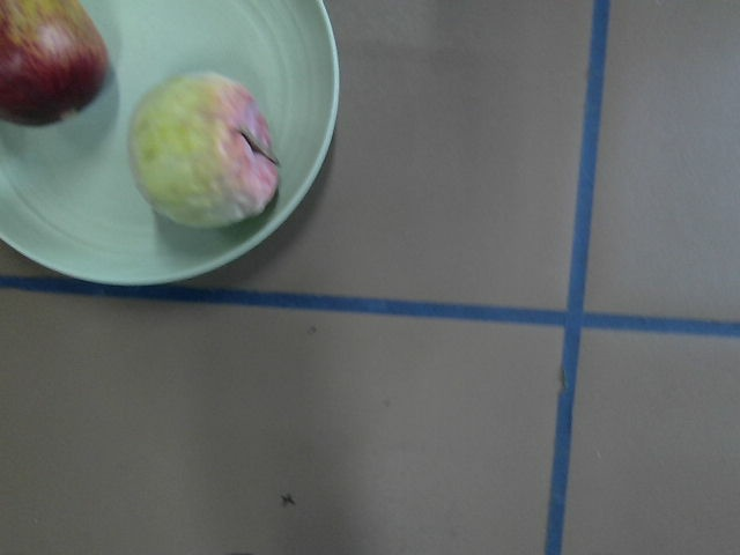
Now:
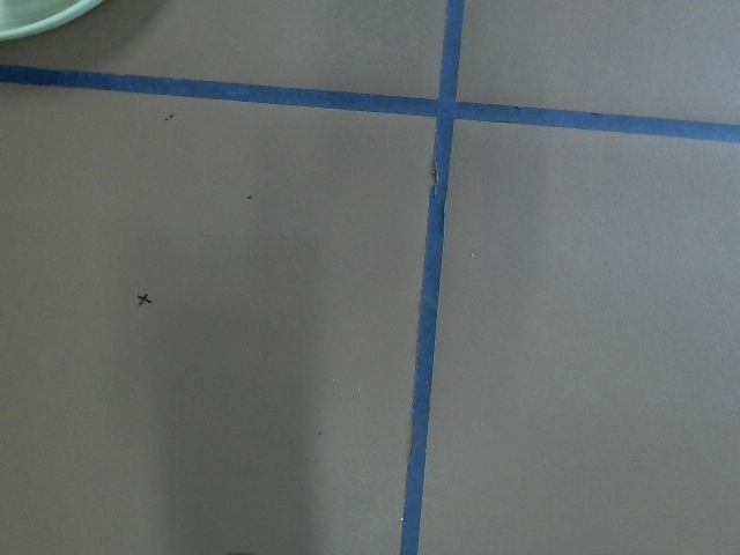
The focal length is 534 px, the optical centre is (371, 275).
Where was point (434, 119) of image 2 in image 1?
[562, 329]
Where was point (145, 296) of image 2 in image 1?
[289, 497]
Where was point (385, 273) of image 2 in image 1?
[516, 473]
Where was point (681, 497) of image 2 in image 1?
out of view
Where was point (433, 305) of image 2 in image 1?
[560, 502]
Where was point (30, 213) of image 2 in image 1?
[181, 422]
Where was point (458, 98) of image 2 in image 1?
[585, 310]
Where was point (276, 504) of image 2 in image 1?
out of view
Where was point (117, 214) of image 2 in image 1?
[263, 422]
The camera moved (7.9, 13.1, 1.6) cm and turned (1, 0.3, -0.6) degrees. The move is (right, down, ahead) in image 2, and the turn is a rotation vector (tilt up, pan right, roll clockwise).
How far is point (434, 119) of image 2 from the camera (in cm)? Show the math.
Match in image 1: (562, 329)
Lens distortion: small
Corrected for the turn = (562, 329) rotated by (-1, -0.3, 0.6) degrees = (559, 340)
Disparity in y = 340 - 119 = 221 px
Pixels from centre = 340 - 275 = 65 px
Depth = (focal length * move down - pixels from centre * move ahead) / disparity = (534 * 13.1 - 65 * 1.6) / 221 = (6995.4 - 104) / 221 = 6891.4 / 221 = 31.2 cm
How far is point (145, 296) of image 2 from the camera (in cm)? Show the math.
Match in image 1: (289, 497)
Lens distortion: small
Corrected for the turn = (289, 497) rotated by (-1, -0.3, 0.6) degrees = (283, 507)
Disparity in y = 507 - 296 = 211 px
Pixels from centre = 507 - 275 = 232 px
Depth = (focal length * move down - pixels from centre * move ahead) / disparity = (534 * 13.1 - 232 * 1.6) / 211 = (6995.4 - 371.2) / 211 = 6624.2 / 211 = 31.4 cm
